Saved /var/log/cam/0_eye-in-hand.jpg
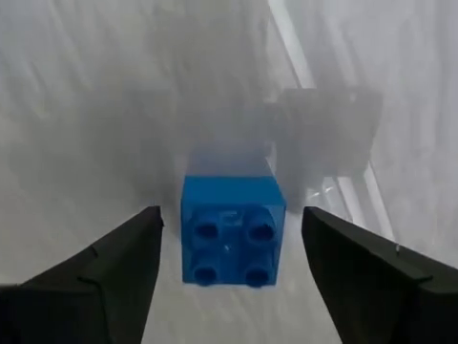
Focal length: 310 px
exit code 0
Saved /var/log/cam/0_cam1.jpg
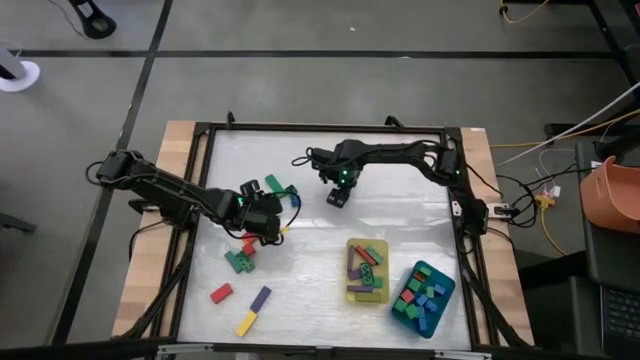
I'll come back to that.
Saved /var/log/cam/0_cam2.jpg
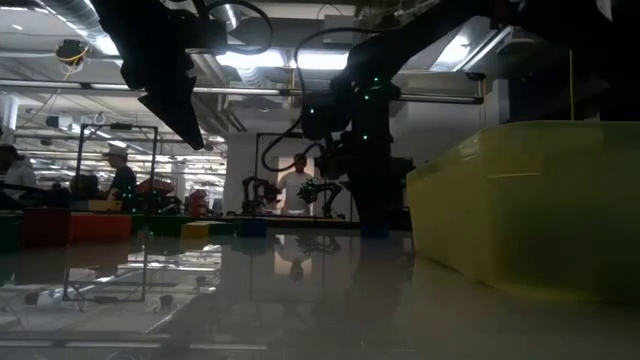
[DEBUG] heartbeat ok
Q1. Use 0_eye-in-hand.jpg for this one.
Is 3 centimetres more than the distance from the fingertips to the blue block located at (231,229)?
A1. Yes.

